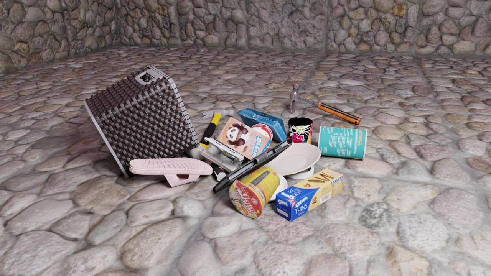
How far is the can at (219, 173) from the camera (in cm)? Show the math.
Opposite edges: (212, 162), (221, 180)
Real size across the view ≈ 5.8 cm
Size in pixels = √((221 − 212)² + (180 − 162)²) = 20 px
Focal length ≈ 350 px
Depth = focal length × real size ÷ size in pixels = 350 × 5.8 ÷ 20 = 101.5 cm
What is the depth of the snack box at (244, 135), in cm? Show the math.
Opposite edges: (224, 125), (266, 150)
Real size across the view ≈ 15.2 cm
Size in pixels = √((266 − 224)² + (150 − 125)²) = 49 px
Depth = focal length × real size ÷ size in pixels = 350 × 15.2 ÷ 49 = 108.6 cm
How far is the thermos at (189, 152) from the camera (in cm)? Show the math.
Opposite edges: (176, 156), (203, 156)
Real size across the view ≈ 9.3 cm
Size in pixels = 203 − 176 = 27 px
Depth = focal length × real size ÷ size in pixels = 350 × 9.3 ÷ 27 = 120.6 cm
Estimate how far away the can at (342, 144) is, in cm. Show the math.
Opposite edges: (318, 140), (366, 144)
Real size across the view ≈ 15.6 cm
Size in pixels = √((366 − 318)² + (144 − 140)²) = 48 px
Depth = focal length × real size ÷ size in pixels = 350 × 15.6 ÷ 48 = 113.8 cm
